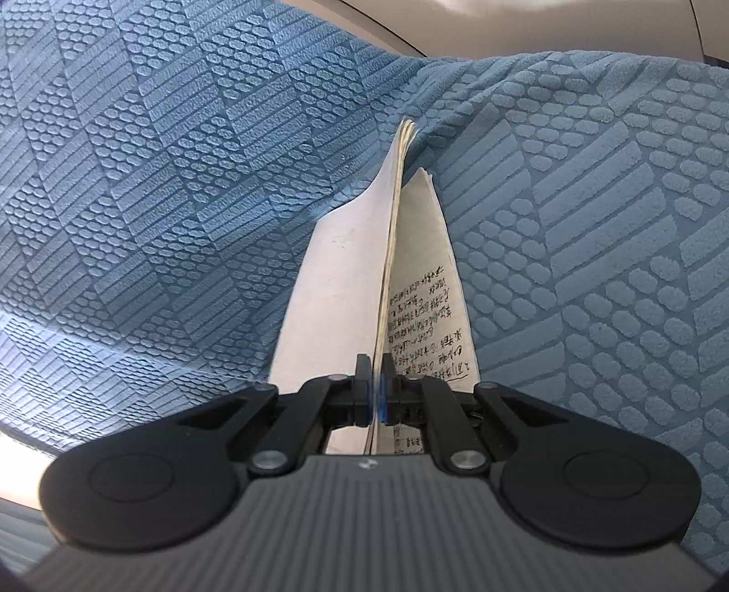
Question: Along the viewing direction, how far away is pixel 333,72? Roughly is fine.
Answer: Pixel 333,72 is at a depth of 251 mm.

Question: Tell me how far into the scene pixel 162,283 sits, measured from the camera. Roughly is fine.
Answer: The distance between the lens and pixel 162,283 is 272 mm.

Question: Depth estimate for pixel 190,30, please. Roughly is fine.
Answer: Relative to the camera, pixel 190,30 sits at a depth of 185 mm.

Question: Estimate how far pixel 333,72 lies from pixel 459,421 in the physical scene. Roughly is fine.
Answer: Straight-line distance, pixel 459,421 to pixel 333,72: 286 mm.

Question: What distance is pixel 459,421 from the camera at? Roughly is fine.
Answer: In camera coordinates, pixel 459,421 has a depth of 70 mm.

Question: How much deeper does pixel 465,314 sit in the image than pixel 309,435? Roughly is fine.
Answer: The depth of pixel 465,314 exceeds that of pixel 309,435 by 79 mm.

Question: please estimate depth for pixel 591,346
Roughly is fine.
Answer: From the look of it, pixel 591,346 is 101 mm from the camera.

